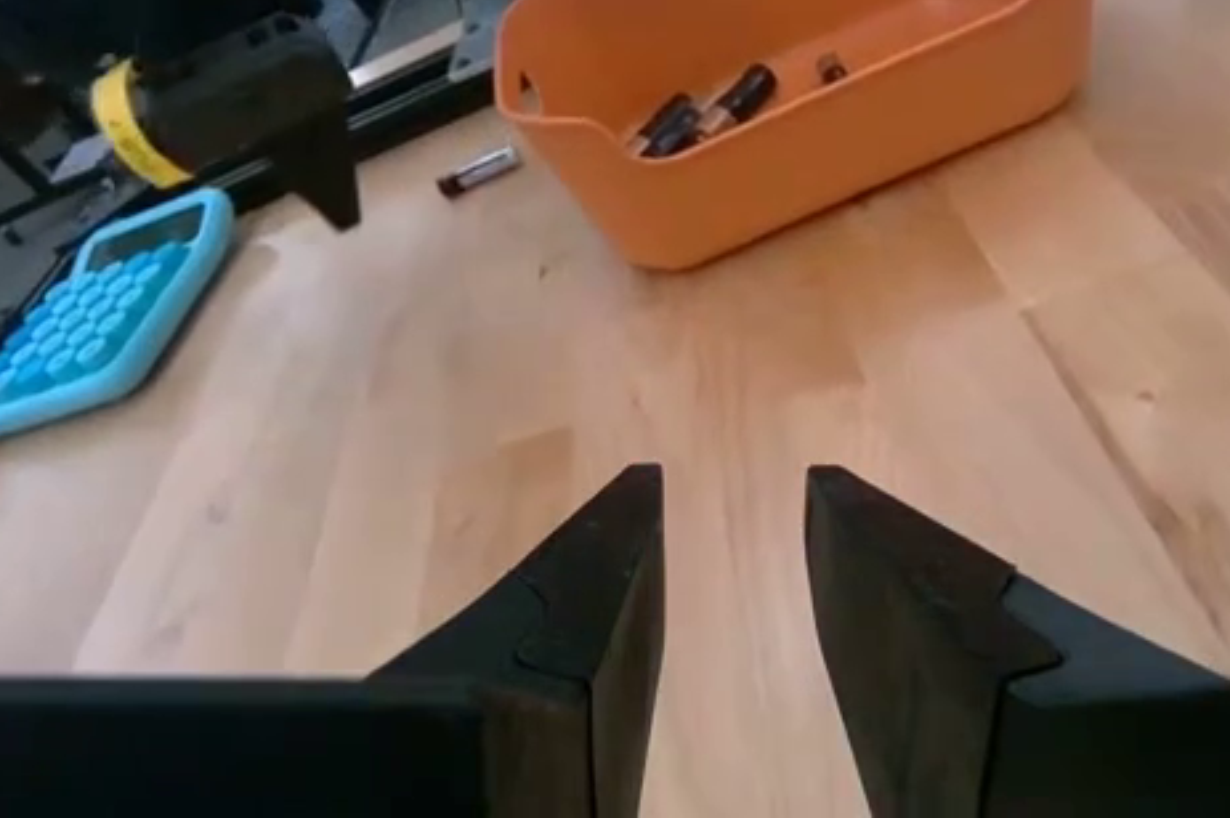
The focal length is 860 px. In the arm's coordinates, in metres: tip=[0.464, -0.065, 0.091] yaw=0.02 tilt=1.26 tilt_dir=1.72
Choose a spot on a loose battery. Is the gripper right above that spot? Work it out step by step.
Loose battery: at (482, 176)
Where the gripper would land: (914, 797)
Gap right in the image ≈ -0.146 m
Gap up in the image ≈ 0.317 m
Image right, in the arm's axes = (cos(yaw), sin(yaw)) = (cos(0.02), sin(0.02)) = (1.000, 0.020)
Image up, in the arm's axes = (-sin(yaw), cos(yaw)) = (-0.020, 1.000)
Move = gap right × image right + gap up × image up = -0.146 × (1.000, 0.020) + 0.317 × (-0.020, 1.000) = (-0.152, 0.314) m
New position = tip + move = (0.464, -0.065) + (-0.152, 0.314) = (0.312, 0.249) m
Length of the move = √((-0.152)² + 0.314²) = 0.349 m
Lined up (within 0.02 m)? 0.349 ≥ 0.02, so no
